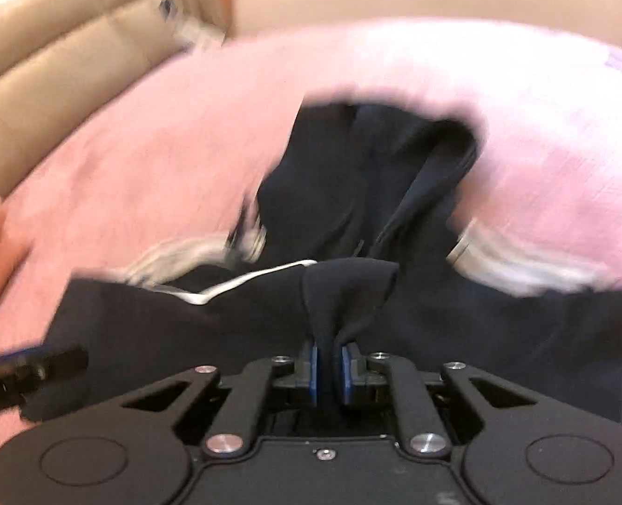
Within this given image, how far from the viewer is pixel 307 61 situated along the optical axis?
849 mm

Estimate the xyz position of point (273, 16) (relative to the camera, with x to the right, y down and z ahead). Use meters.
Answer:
(-0.228, -1.329, 1.621)

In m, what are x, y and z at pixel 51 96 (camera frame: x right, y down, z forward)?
(-0.885, -0.530, 0.838)

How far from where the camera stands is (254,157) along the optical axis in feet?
1.77

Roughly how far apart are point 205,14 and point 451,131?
1.95 metres

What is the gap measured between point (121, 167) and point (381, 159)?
0.60 meters

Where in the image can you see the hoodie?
(348, 292)

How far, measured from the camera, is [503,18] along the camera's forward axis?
1224mm

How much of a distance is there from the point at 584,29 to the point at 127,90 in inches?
84.42

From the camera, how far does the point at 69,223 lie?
1.876ft

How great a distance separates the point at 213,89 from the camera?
855 mm

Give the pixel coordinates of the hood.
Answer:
[370,176]

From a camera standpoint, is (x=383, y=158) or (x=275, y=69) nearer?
(x=383, y=158)

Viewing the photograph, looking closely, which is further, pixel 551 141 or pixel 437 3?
pixel 437 3

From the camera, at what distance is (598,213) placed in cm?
31.5

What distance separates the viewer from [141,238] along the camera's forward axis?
1.537 feet

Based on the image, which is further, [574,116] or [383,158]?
[574,116]

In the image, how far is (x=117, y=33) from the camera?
103.8 cm

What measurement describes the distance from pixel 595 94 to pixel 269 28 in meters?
1.73
